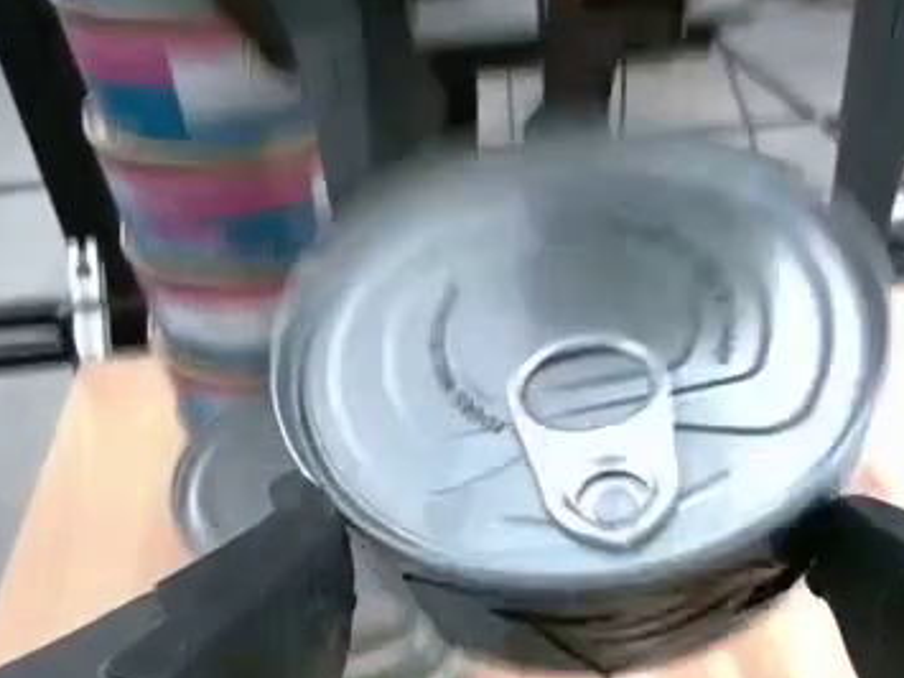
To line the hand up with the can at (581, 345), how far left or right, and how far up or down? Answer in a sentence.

Jog 0.2cm to the left and 2.3cm up.

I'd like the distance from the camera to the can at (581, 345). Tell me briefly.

Looks like 10.6cm.

